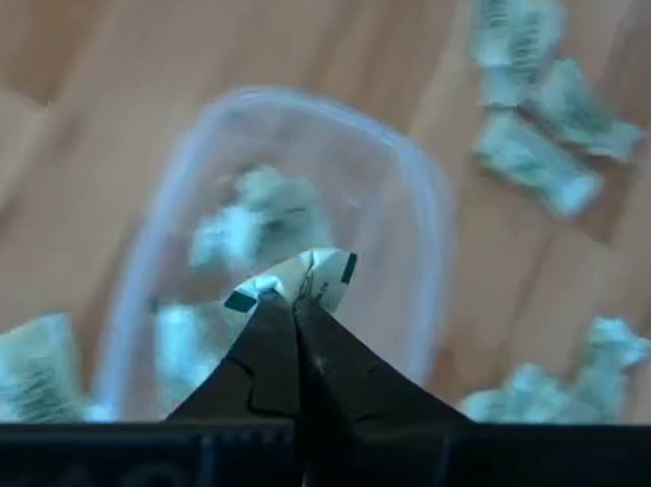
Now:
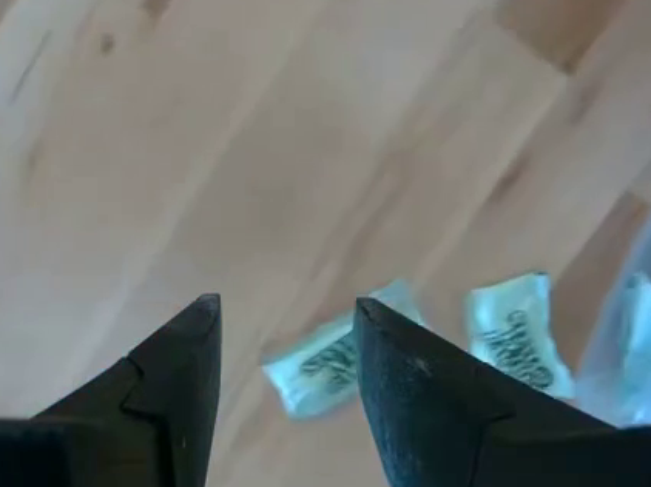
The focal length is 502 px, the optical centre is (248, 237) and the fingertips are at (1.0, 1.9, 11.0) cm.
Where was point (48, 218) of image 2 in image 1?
out of view
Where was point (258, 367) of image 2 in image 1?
out of view
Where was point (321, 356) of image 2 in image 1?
out of view
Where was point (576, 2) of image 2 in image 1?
[41, 39]
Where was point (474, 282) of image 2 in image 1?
out of view
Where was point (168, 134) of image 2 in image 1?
out of view
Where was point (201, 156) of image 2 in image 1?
out of view
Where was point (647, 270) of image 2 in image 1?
[171, 291]
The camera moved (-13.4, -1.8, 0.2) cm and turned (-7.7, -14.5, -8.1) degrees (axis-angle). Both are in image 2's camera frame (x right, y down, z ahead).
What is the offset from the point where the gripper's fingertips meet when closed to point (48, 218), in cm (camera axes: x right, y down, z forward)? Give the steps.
Same point in image 1: out of view, so can't triangulate
Depth by eye ≈ 17.9 cm
Right of the camera = (x - centre x) · depth / focal length = (48 - 248) · 17.9 / 502 = -7.1 cm
Down from the camera = (y - centre y) · depth / focal length = (218 - 237) · 17.9 / 502 = -0.7 cm
From the fingertips = (right, down, depth) - fingertips = (-7.1, -0.7, 17.9) - (1.0, 1.9, 11.0) = (-8.1, -2.6, 6.9) cm
Between the fingers? no
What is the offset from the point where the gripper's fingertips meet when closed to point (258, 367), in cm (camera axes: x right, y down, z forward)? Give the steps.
Same point in image 1: out of view, so can't triangulate
Depth by eye ≈ 19.0 cm
Right of the camera = (x - centre x) · depth / focal length = (258 - 248) · 19.0 / 502 = 0.4 cm
Down from the camera = (y - centre y) · depth / focal length = (367 - 237) · 19.0 / 502 = 4.9 cm
From the fingertips = (right, down, depth) - fingertips = (0.4, 4.9, 19.0) - (1.0, 1.9, 11.0) = (-0.6, 3.0, 8.0) cm
Between the fingers? no
